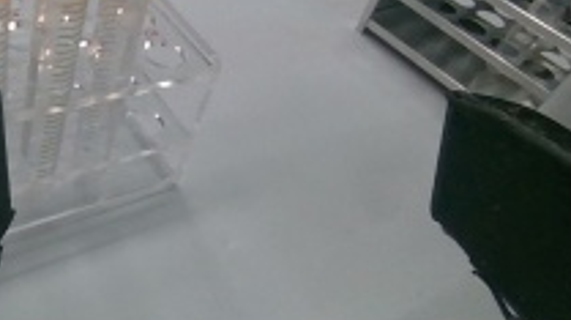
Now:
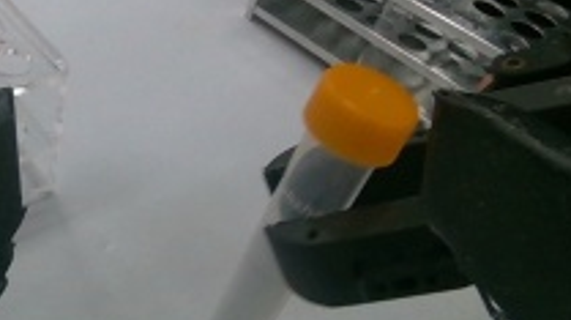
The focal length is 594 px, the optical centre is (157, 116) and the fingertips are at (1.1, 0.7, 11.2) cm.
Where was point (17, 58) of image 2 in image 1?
[168, 51]
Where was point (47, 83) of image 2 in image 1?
[195, 77]
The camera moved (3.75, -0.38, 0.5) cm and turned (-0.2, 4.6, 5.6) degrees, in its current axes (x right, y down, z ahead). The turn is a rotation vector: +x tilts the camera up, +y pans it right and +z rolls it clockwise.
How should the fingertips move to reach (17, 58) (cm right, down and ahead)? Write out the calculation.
In image 1: (168, 51)
Lens distortion: small
Corrected for the turn = (168, 51) rotated by (0.2, -4.6, -5.6) degrees = (114, 50)
Shift in x = 114 - 17 = 97 px
Pixels from centre = 114 - 157 = -43 px
Depth = (focal length × move right - pixels from centre × move ahead) / shift = (594 × 3.75 - (-43) × 0.5) / 97 = (2227.5 - (-21.5)) / 97 = 2249 / 97 = 23.2 cm
Right of the camera = (x - centre x) × depth / focal length = (17 - 157) × 23.2 / 594 = -5.5 cm
Down from the camera = (y - centre y) × depth / focal length = (58 - 116) × 23.2 / 594 = -2.3 cm
From the fingertips = (right, down, depth) - fingertips = (-5.5, -2.3, 23.2) - (1.1, 0.7, 11.2) = (-6.6, -3.0, 12.0) cm
Between the fingers? no
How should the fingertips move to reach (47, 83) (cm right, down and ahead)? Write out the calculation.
In image 1: (195, 77)
Lens distortion: small
Corrected for the turn = (195, 77) rotated by (0.2, -4.6, -5.6) degrees = (143, 74)
Shift in x = 143 - 47 = 96 px
Pixels from centre = 143 - 157 = -14 px
Depth = (focal length × move right - pixels from centre × move ahead) / shift = (594 × 3.75 - (-14) × 0.5) / 96 = (2227.5 - (-7)) / 96 = 2234.5 / 96 = 23.3 cm
Right of the camera = (x - centre x) × depth / focal length = (47 - 157) × 23.3 / 594 = -4.3 cm
Down from the camera = (y - centre y) × depth / focal length = (83 - 116) × 23.3 / 594 = -1.3 cm
From the fingertips = (right, down, depth) - fingertips = (-4.3, -1.3, 23.3) - (1.1, 0.7, 11.2) = (-5.4, -2.0, 12.1) cm
Between the fingers? no
